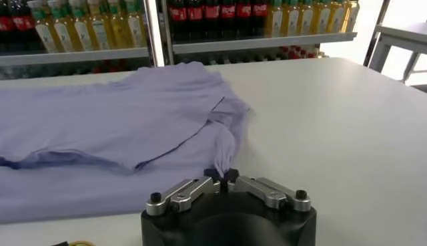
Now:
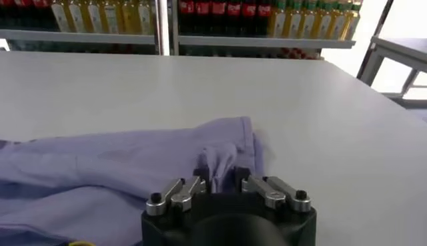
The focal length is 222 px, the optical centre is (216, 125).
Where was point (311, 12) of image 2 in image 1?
[308, 7]
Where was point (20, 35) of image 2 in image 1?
[6, 61]
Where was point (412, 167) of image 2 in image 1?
out of view
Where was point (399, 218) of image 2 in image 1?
out of view
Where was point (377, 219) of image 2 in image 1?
out of view
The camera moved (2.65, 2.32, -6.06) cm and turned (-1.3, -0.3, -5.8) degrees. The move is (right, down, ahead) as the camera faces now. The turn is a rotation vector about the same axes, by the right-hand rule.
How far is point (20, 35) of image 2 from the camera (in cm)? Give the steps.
Match in image 1: (6, 61)
Lens distortion: small
Without the rotation = (6, 61) rotated by (1.3, 0.3, 5.8) degrees = (14, 35)
Parallax in x = 14 − 20 = -6 px, too small to triangulate
Estimated depth ≈ 97.2 cm
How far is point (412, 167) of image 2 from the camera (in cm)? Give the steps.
Match in image 1: out of view, so can't triangulate
Estimated depth ≈ 26.8 cm
